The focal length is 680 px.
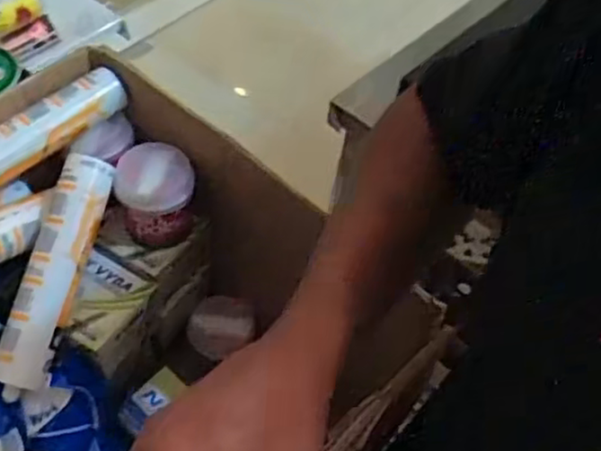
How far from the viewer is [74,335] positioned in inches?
23.96

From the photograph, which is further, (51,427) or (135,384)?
(135,384)

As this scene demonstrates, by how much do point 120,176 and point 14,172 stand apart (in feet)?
0.315

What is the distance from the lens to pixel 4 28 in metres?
1.455

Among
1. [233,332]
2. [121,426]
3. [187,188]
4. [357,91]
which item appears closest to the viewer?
[187,188]

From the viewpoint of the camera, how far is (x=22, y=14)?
145.0 centimetres

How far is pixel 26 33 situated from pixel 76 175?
1038mm

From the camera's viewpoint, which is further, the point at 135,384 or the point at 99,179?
the point at 135,384

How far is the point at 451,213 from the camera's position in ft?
1.598

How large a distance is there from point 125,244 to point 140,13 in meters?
1.999

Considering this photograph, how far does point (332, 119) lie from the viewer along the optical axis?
1.109 metres

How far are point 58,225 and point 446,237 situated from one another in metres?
0.333

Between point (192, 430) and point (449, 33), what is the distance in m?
0.979

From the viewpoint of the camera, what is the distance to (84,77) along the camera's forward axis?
647mm

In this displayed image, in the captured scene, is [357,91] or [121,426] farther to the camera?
[357,91]

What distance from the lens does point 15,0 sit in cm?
141.9

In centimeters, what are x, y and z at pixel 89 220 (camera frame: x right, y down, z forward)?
(-19.4, -0.5, 61.1)

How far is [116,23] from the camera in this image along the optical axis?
1.607 meters

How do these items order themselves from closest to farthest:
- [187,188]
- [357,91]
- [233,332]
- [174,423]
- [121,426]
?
[174,423], [187,188], [121,426], [233,332], [357,91]

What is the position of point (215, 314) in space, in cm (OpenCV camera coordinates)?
(-9.7, 10.2, 76.8)

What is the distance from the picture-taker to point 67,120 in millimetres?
622

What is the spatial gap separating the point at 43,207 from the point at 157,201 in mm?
113

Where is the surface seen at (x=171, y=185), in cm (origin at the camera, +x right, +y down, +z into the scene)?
(-12.1, -3.7, 62.6)
